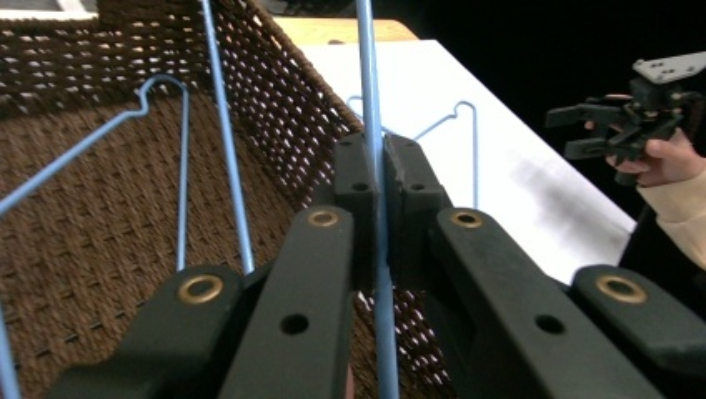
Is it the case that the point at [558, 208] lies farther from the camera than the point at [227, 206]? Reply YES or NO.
YES

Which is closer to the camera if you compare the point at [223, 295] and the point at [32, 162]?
The point at [223, 295]

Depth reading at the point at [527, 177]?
54.9 cm

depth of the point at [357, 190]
9.3 cm

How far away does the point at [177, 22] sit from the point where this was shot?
30.2 cm

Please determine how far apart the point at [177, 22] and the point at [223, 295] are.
31.9 cm

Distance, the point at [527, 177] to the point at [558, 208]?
6.4 cm

